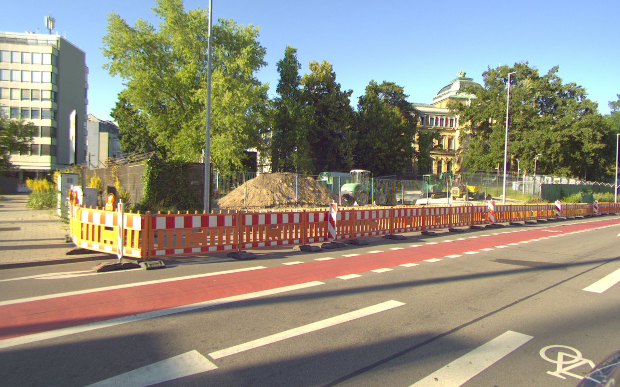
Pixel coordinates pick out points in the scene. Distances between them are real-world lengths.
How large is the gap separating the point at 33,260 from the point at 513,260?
416 inches

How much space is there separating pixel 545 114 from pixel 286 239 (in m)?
63.0

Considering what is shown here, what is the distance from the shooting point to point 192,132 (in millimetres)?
37561

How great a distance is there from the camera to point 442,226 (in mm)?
15975

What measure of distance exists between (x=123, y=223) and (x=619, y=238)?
16140 mm

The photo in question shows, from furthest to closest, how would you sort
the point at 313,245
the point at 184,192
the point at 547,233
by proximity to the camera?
the point at 547,233, the point at 184,192, the point at 313,245

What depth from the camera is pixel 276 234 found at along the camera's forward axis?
497 inches

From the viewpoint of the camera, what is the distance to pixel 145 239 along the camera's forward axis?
1050cm

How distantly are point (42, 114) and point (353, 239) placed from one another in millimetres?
80776

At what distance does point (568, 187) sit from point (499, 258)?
4223 cm

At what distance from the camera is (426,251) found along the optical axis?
10.2 m

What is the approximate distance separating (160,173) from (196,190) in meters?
1.62

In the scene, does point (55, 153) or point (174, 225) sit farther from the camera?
point (55, 153)

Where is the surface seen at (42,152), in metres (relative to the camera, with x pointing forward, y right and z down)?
(71.16, -52.35, -7.63)

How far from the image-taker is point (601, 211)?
1304 inches

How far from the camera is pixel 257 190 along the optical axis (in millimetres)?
22067

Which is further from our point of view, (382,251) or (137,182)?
(137,182)

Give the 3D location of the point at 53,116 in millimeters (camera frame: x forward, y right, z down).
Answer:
(67428, -47623, -13742)

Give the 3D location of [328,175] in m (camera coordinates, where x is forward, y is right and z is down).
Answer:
(43.73, 2.08, -1.99)

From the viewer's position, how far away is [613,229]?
698 inches

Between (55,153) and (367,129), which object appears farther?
(55,153)

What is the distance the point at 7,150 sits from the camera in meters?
65.6

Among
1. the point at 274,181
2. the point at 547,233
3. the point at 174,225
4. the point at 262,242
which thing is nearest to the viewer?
the point at 174,225
